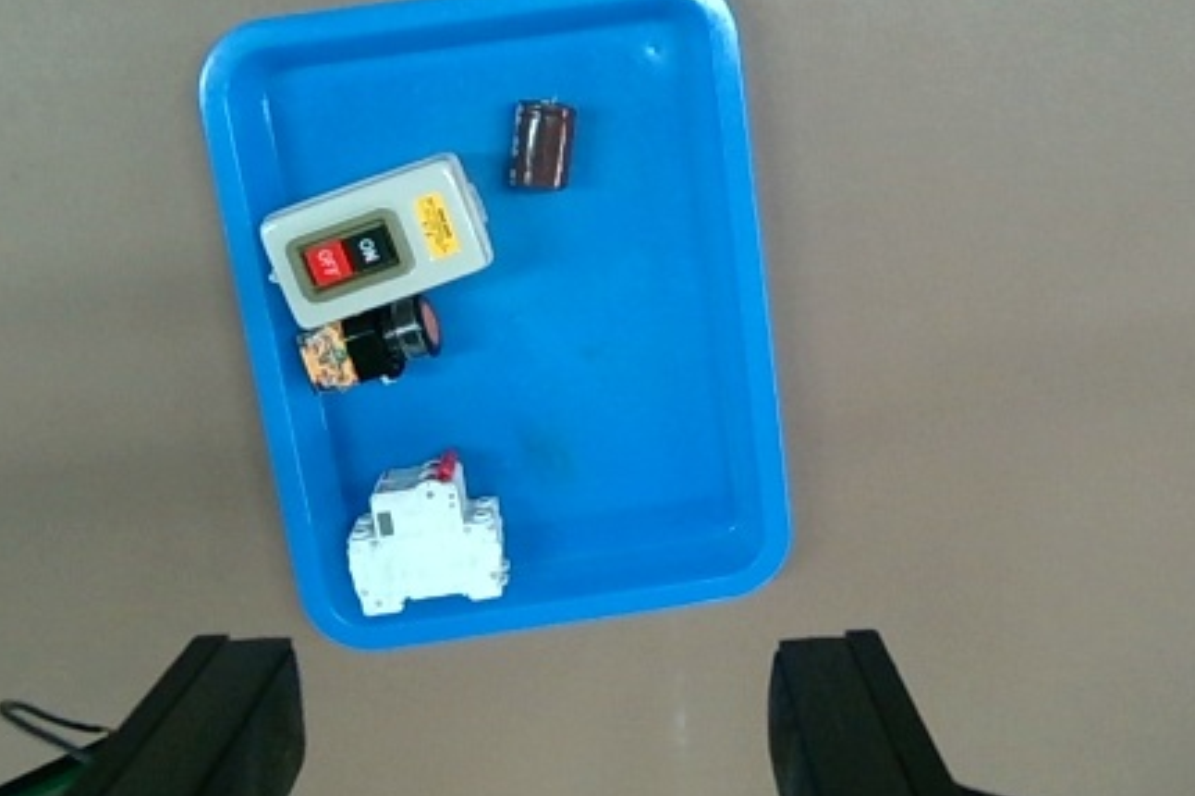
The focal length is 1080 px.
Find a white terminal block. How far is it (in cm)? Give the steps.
Location: (425, 539)
Edges: (348, 544), (499, 521)
Span in the image = √((499 - 348)² + (544 - 521)²) = 153 px
Actual span ≈ 7.9 cm
Distance = focal length · actual span / span in the image = 1080 · 7.9 / 153 = 55.8 cm
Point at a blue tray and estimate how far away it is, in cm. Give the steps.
Location: (600, 386)
Edges: (251, 344), (762, 274)
Span in the image = √((762 - 251)² + (344 - 274)²) = 516 px
Actual span ≈ 26.0 cm
Distance = focal length · actual span / span in the image = 1080 · 26.0 / 516 = 54.4 cm
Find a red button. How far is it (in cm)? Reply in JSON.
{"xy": [328, 262], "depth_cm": 51.0}
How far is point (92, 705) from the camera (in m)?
0.606
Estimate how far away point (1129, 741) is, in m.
0.642
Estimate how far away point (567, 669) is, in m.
0.616
